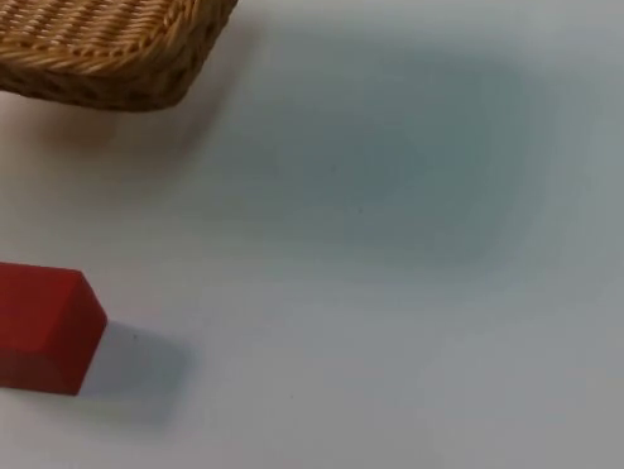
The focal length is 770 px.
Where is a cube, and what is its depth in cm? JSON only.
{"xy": [52, 314], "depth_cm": 39.2}
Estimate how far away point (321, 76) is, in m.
0.59
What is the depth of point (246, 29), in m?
0.63
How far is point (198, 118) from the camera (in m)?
0.56
